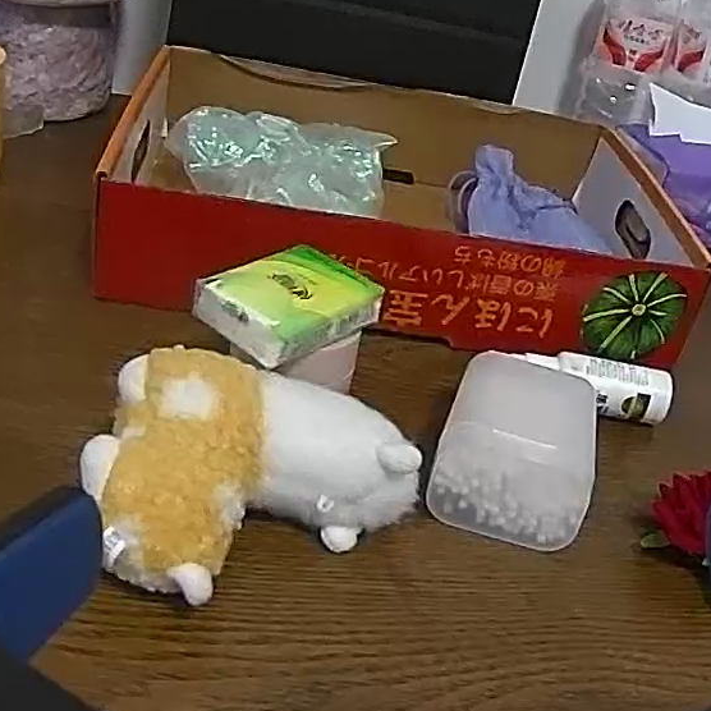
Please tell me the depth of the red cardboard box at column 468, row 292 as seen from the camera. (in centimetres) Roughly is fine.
The depth is 50 centimetres.
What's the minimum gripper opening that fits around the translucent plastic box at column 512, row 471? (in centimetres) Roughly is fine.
Maybe 7 centimetres.
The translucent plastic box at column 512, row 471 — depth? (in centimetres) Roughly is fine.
Its depth is about 37 centimetres.
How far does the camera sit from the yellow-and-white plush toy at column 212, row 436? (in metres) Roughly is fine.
That's 0.33 metres.
